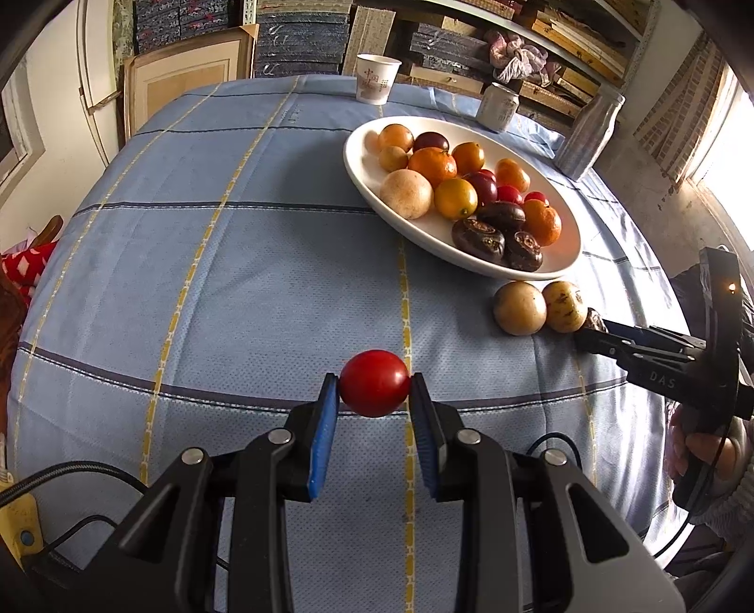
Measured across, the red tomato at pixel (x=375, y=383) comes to 1.1 in.
